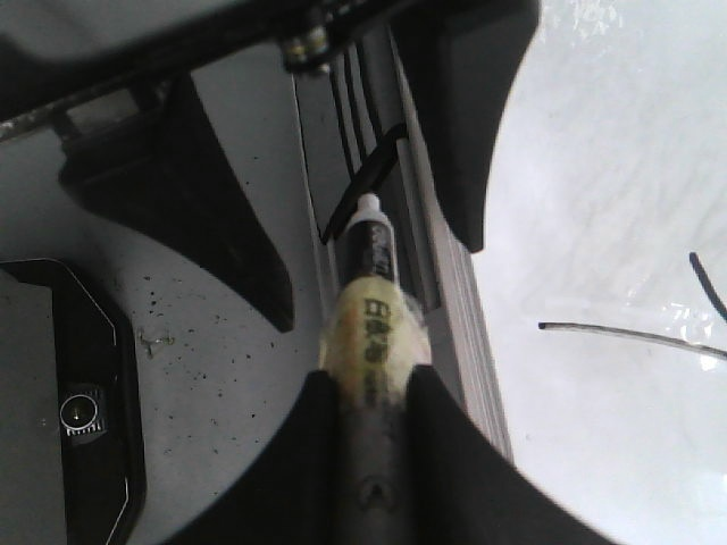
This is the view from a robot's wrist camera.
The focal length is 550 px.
Out of the point at <649, 384> and the point at <90, 404>, which one is the farther away? The point at <90, 404>.
Need the closer of the point at <115, 525> and the point at <14, 229> to the camera. The point at <115, 525>.
what is distance between the point at <115, 525> and the point at <649, 384>
Give it in cm. ~83.1 cm.
Quick one: depth of the point at <243, 477>? Give it in cm. ~7.6 cm.
In terms of distance from the camera, by what margin does the point at <247, 99> exceed the point at <60, 93>? Give it in cm. ~109.2 cm.
For the log: distance between the point at <243, 477> and the point at <90, 404>? Give it in cm. ~81.2 cm.
